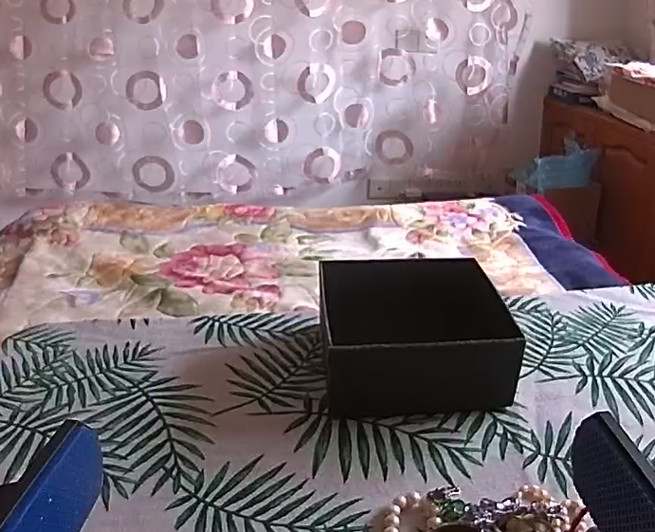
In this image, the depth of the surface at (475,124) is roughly 2.2 metres.
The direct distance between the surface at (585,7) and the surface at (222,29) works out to 1.5 metres.
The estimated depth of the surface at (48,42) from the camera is 1.9 metres.
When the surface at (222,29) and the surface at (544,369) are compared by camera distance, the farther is the surface at (222,29).
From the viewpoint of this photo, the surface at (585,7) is 2.1 metres away.
